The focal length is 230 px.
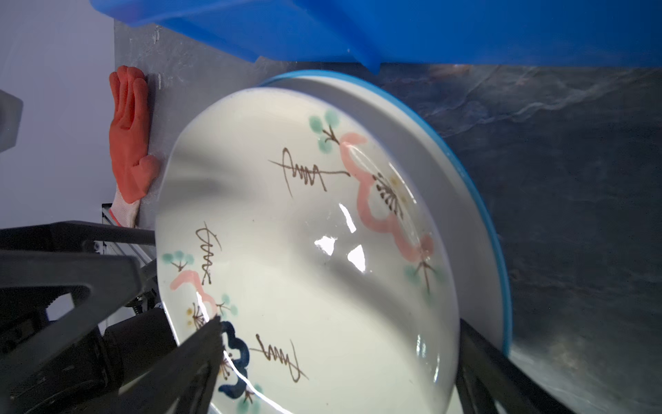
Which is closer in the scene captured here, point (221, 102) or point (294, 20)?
point (294, 20)

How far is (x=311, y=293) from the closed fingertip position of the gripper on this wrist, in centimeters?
4.4

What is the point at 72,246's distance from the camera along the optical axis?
0.160 m

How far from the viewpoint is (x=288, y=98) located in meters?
0.105

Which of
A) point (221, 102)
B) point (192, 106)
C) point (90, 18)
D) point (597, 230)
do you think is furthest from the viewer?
point (90, 18)

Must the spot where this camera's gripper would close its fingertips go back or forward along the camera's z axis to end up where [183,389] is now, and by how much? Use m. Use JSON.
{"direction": "back", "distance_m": 0.017}

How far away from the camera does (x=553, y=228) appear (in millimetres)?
98

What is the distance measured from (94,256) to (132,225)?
0.347 metres

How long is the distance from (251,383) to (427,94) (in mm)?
197

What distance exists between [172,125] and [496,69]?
0.317m

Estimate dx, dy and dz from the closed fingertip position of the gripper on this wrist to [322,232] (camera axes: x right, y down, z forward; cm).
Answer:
(-0.6, -3.3, 3.5)

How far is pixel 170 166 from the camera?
147 millimetres

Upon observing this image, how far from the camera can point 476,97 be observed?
10.9 centimetres

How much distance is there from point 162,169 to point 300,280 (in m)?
0.275

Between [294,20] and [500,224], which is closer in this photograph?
[294,20]

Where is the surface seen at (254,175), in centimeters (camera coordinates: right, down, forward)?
(-4.8, -1.4, 13.9)

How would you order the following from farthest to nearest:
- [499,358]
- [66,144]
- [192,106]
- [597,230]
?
[66,144]
[192,106]
[597,230]
[499,358]

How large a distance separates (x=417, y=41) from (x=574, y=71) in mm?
62

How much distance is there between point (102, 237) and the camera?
0.166 meters

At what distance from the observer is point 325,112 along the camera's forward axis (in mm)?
99

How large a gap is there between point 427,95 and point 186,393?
15.6 centimetres

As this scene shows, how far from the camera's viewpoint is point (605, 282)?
3.57 inches

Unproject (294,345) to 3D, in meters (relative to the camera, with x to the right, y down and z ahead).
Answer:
(-0.024, 0.083, 0.141)

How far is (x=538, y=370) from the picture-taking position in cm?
10.5

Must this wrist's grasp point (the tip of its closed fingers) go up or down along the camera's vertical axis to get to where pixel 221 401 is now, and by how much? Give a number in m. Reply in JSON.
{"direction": "down", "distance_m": 0.074}

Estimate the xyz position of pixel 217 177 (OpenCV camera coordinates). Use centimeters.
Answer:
(-7.6, -1.3, 15.1)

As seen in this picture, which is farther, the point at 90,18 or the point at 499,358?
the point at 90,18
